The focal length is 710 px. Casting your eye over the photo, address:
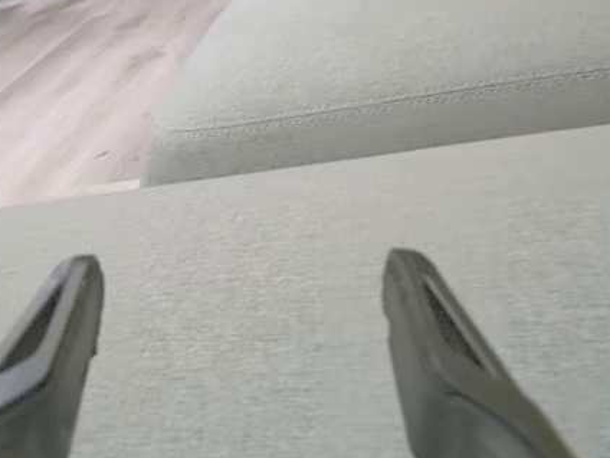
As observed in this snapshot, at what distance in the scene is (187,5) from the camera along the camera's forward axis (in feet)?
8.079

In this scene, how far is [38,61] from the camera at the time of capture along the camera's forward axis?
2288 mm

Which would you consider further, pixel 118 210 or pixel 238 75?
pixel 238 75

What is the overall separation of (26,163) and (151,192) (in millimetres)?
1226

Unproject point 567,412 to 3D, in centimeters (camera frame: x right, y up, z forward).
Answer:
(7.4, -5.2, 21.0)

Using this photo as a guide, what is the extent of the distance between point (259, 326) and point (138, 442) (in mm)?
63

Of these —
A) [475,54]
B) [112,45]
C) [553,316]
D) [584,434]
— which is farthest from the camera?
[112,45]

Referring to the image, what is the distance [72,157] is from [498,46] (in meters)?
1.123

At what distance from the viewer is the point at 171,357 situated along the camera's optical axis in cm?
26.4

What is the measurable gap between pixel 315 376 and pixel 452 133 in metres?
0.364

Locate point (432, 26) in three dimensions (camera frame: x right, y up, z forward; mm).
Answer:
(106, 171, 610)

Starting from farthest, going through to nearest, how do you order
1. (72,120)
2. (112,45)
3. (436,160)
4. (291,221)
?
(112,45) → (72,120) → (436,160) → (291,221)

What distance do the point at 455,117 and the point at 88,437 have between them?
40.9cm

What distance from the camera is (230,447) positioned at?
0.221 metres

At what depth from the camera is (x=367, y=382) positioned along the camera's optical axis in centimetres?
23.5

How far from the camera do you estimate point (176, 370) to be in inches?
10.06

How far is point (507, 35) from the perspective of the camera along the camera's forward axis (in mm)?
579

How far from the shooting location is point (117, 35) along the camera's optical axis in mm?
2329

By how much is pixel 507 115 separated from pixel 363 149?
11.1 centimetres

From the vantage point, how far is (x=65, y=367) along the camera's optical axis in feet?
0.277

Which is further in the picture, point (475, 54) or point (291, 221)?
point (475, 54)

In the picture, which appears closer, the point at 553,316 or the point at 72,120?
the point at 553,316

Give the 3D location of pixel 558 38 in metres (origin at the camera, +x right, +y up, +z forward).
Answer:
(0.193, 0.146, 0.562)
